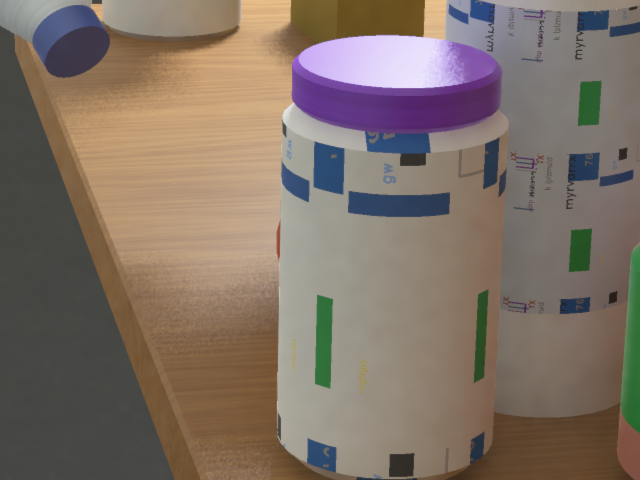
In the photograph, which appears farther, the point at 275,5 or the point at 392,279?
the point at 275,5

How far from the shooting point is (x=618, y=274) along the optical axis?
0.83 m

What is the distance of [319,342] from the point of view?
767 millimetres

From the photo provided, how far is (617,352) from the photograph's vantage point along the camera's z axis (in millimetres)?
843

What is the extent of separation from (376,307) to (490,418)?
0.226 feet

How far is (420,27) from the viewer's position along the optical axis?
1.30m

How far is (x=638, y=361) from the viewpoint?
76.7 centimetres

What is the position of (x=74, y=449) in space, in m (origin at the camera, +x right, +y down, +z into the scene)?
(-0.280, 0.239, 2.658)

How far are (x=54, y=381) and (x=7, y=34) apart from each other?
166.1 centimetres

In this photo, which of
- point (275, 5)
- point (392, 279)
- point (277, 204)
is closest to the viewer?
point (392, 279)

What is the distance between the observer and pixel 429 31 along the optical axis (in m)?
1.35

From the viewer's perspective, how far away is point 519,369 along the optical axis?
83.4 centimetres

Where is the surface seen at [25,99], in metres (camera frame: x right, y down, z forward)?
(-0.502, -0.240, 3.979)

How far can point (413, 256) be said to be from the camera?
2.455 ft

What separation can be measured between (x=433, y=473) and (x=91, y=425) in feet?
6.47

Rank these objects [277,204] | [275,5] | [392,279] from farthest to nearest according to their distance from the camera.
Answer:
[275,5] > [277,204] > [392,279]

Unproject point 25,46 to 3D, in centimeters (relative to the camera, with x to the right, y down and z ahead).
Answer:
(-16.8, -11.0, 133.2)

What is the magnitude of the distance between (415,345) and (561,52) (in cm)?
11.6

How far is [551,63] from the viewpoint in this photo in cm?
79.5

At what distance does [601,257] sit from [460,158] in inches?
4.04

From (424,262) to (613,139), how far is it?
3.94 inches
